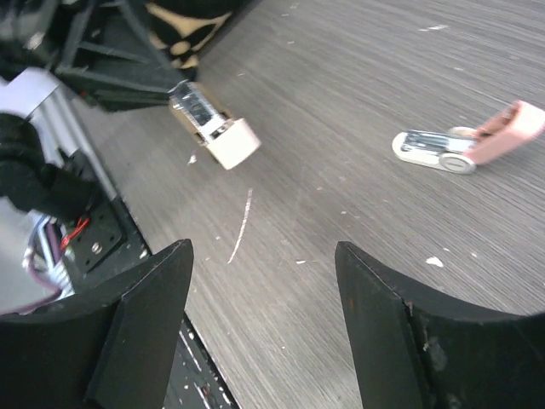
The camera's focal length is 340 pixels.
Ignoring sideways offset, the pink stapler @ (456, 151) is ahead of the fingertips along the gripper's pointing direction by twelve centimetres.
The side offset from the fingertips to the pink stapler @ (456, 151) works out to fifteen centimetres to the right.
